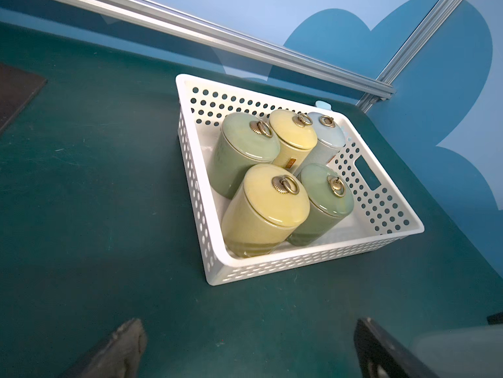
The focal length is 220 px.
Is the yellow-green canister at (268, 208) still farther away than 5.6 centimetres along the line the tool tip is pointing?
a. No
b. Yes
b.
Is the green canister at (332, 203) still farther away than 8 centimetres along the line the tool tip is pointing?
a. Yes
b. No
a.
Is the white perforated basket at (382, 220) still farther away than 10 centimetres along the line the tool tip is pointing?
a. Yes
b. No
a.
left/right distance from the fingertips to the green canister at (332, 203)
a. left by 9.3 centimetres
b. right by 9.3 centimetres
b.
So if I just push forward from here, do I pass within 1.2 centimetres of the yellow-green canister at (268, 208)?
a. Yes
b. No
b.
Must the jaws be moved left so they line up with the white perforated basket?
a. Yes
b. No
b.
